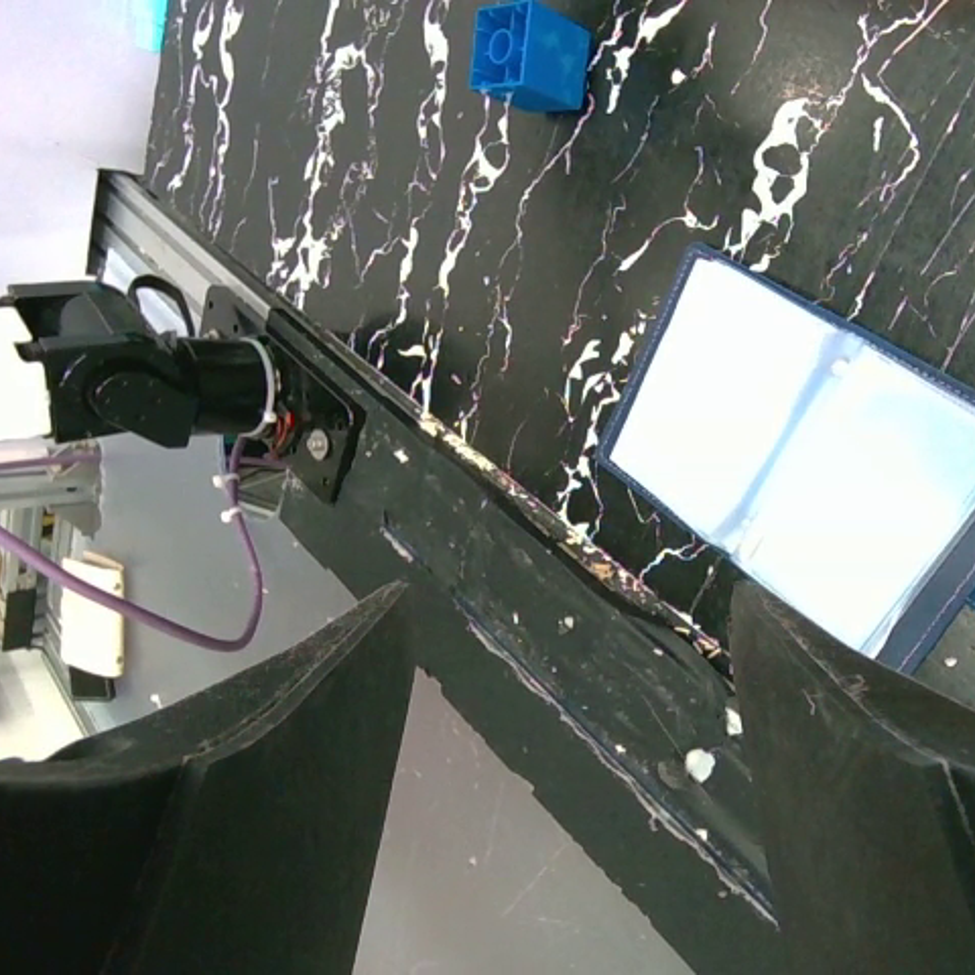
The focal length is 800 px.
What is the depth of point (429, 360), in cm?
43.5
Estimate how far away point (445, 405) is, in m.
0.43
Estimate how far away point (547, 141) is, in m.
0.37
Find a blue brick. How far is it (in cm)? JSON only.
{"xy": [531, 51], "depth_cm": 31.9}
